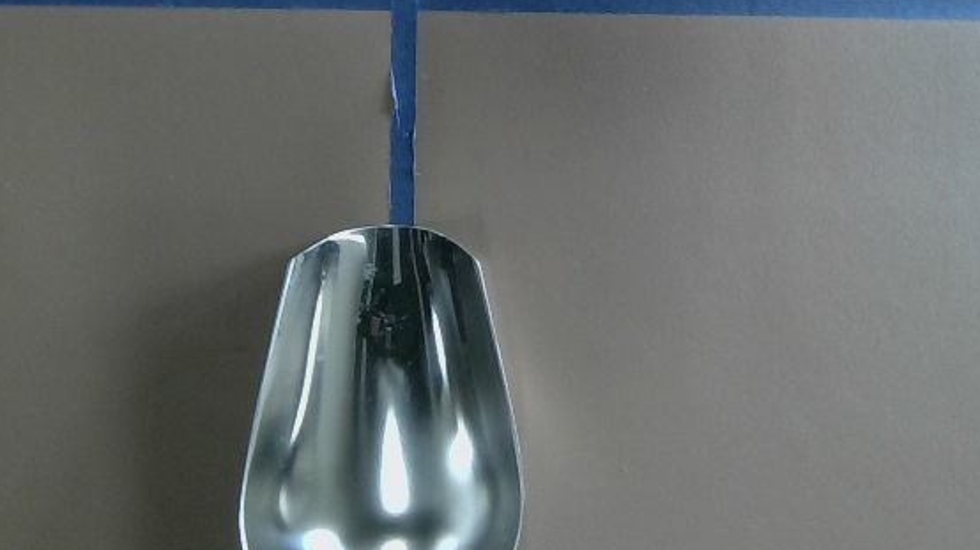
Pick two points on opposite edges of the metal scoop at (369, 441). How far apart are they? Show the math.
True span ≈ 9.5 cm
Opposite edges: (250, 441), (515, 441)
Span in the image = 515 - 250 = 265 px
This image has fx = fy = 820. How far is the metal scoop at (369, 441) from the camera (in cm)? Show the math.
Distance = focal length · true span / span in the image = 820 · 9.5 / 265 = 29.4 cm
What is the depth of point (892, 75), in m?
0.33
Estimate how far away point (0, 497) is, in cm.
31.8
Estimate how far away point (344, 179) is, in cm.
32.0
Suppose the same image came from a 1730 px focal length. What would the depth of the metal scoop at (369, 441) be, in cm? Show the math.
Distance = focal length · true span / span in the image = 1730 · 9.5 / 265 = 62.0 cm
